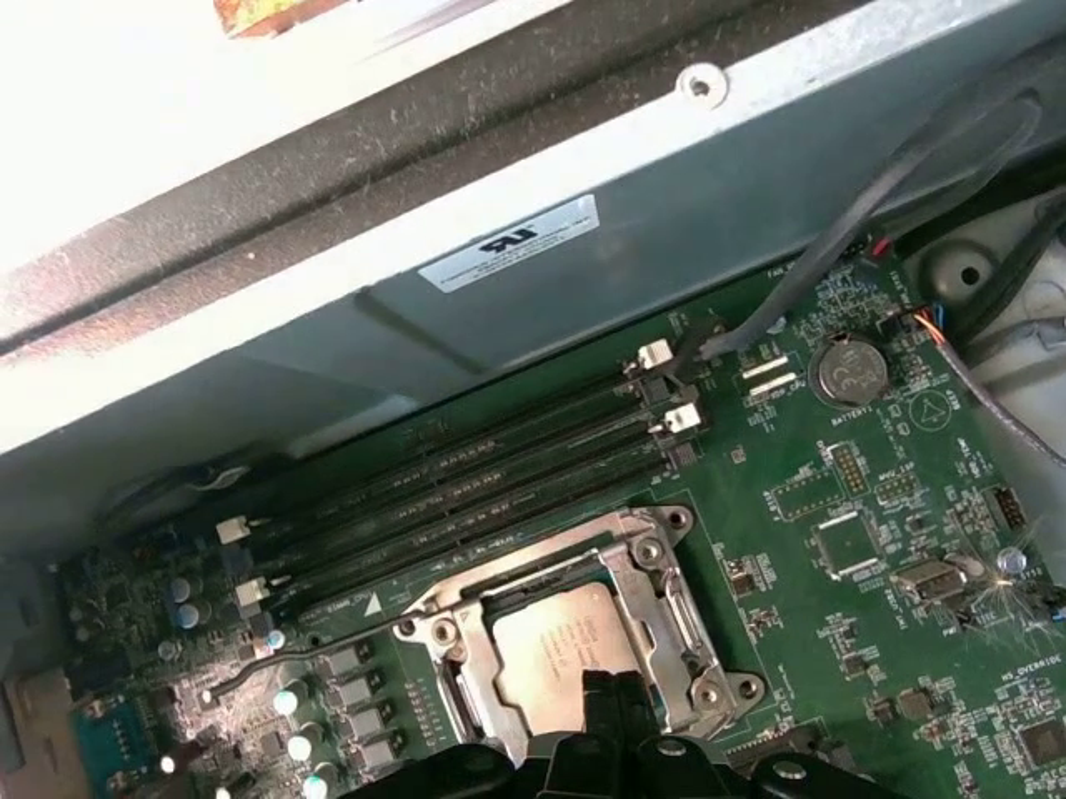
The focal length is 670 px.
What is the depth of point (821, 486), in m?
0.20
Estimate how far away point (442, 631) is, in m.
0.21
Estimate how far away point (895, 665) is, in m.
0.20
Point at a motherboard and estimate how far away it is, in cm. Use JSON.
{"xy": [783, 531], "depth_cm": 20.5}
